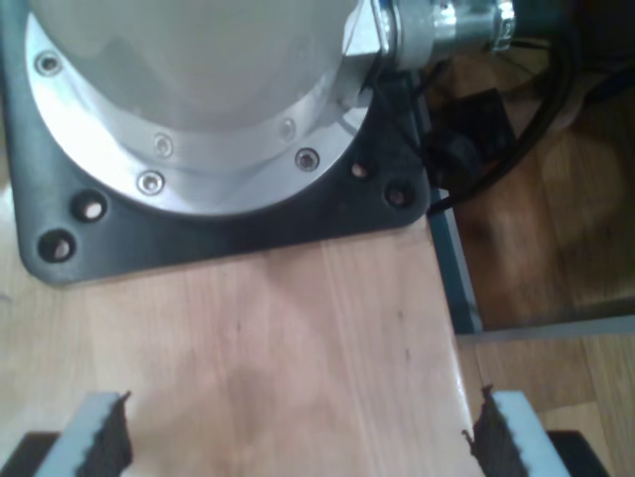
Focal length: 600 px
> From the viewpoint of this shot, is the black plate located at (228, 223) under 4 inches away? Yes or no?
no
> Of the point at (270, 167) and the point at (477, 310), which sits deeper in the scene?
point at (477, 310)
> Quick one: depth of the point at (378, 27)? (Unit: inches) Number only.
7.5
